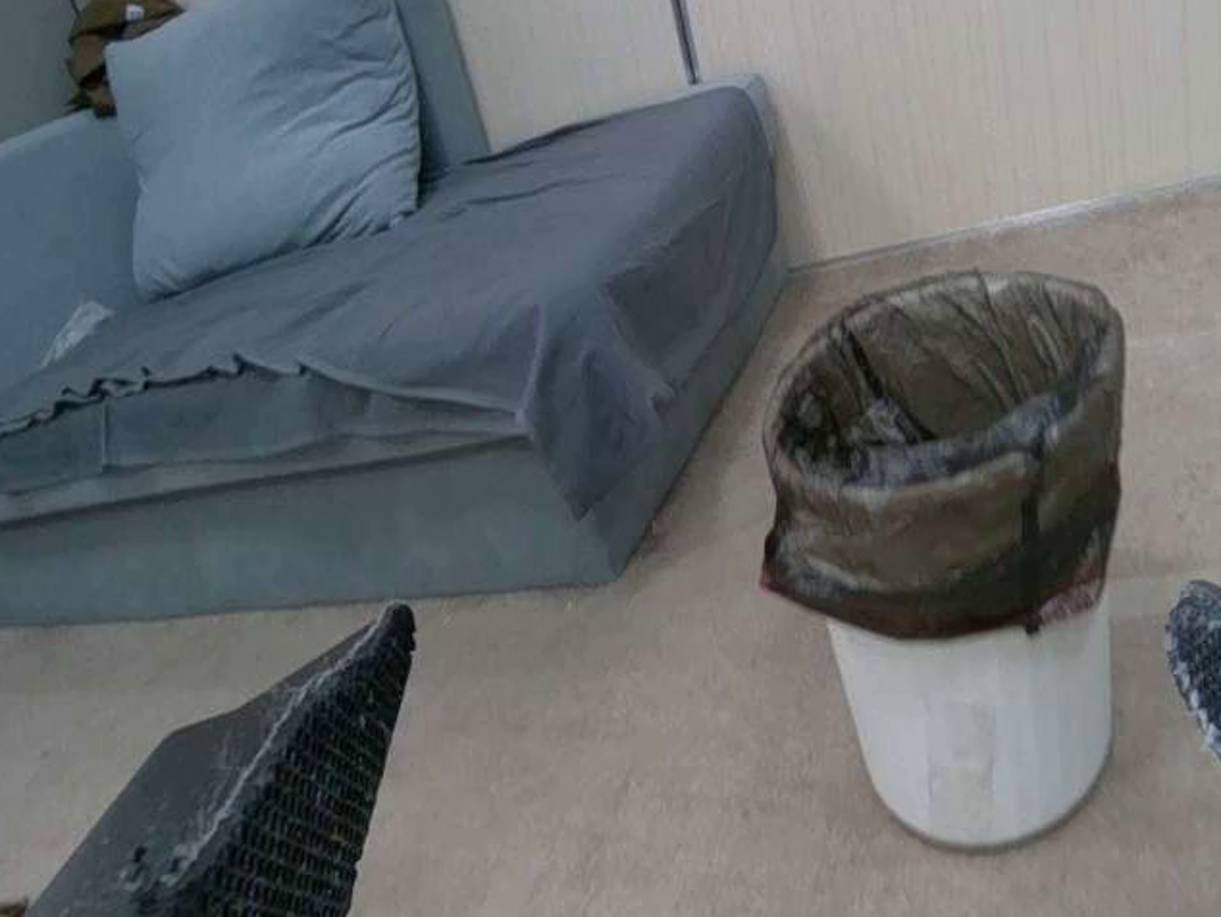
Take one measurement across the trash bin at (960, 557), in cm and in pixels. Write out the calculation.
Physical size ≈ 21.4 cm
Edge pixels: (765, 552), (1106, 562)
Size in pixels = √((1106 − 765)² + (562 − 552)²) = 341 px
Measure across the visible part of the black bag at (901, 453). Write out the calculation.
Physical size ≈ 21.3 cm
Edge pixels: (767, 452), (1115, 457)
Size in pixels = √((1115 − 767)² + (457 − 452)²) = 348 px
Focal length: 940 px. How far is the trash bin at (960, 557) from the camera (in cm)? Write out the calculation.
Distance = focal length × physical size ÷ size in pixels = 940 × 21.4 ÷ 341 = 59.0 cm
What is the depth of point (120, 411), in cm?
119.3
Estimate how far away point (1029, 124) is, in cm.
145.0
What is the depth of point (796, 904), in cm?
65.3
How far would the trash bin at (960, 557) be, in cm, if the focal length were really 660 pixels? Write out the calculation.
Distance = focal length × physical size ÷ size in pixels = 660 × 21.4 ÷ 341 = 41.4 cm
